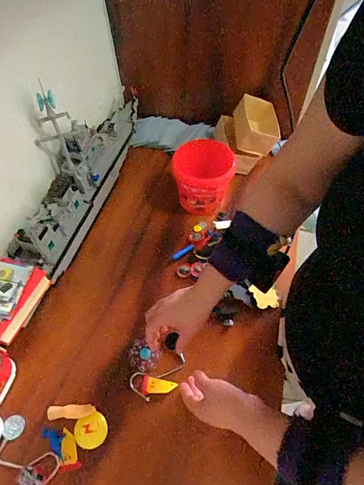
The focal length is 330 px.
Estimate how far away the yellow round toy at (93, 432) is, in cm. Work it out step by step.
Endpoints: (95, 410), (95, 448)
Actual span ≈ 6.0 cm
Span in the image = 448 - 410 = 38 px
Depth = focal length × actual span / span in the image = 330 × 6.0 / 38 = 52.1 cm
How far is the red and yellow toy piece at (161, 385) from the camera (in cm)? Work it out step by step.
Endpoints: (143, 379), (177, 386)
Actual span ≈ 6.0 cm
Span in the image = √((177 - 143)² + (386 - 379)²) = 35 px
Depth = focal length × actual span / span in the image = 330 × 6.0 / 35 = 56.6 cm
